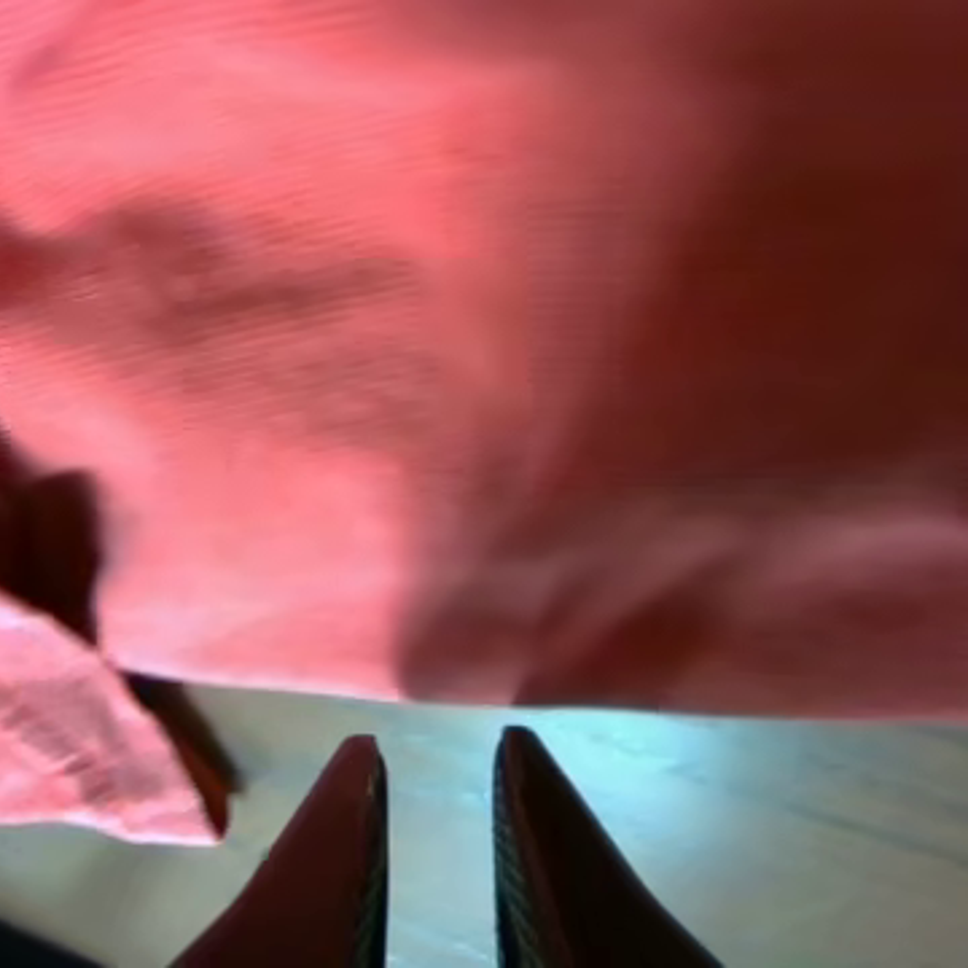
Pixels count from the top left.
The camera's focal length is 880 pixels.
The move that takes the tool tip to the red cloth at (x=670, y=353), in its own frame, is 0.8 inches right, 2.0 inches up and 0.1 inches back.
